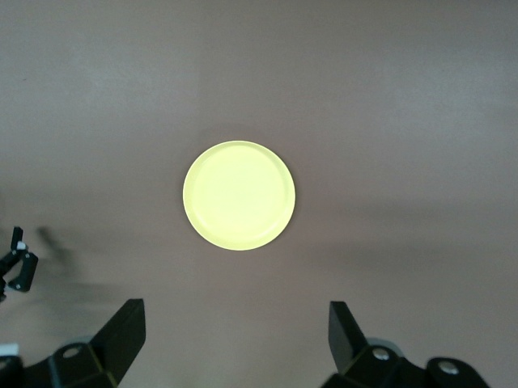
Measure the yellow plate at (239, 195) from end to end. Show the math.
Real size ≈ 18.6 cm
Opposite edges: (182, 195), (295, 195)
Size in pixels = 295 - 182 = 113 px
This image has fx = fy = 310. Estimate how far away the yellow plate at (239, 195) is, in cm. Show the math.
Depth = focal length * real size / size in pixels = 310 * 18.6 / 113 = 51.0 cm
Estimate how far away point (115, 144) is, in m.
0.511
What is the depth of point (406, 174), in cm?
52.0
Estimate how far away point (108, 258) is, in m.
0.550
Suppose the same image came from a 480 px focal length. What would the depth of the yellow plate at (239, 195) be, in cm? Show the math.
Depth = focal length * real size / size in pixels = 480 * 18.6 / 113 = 79.0 cm
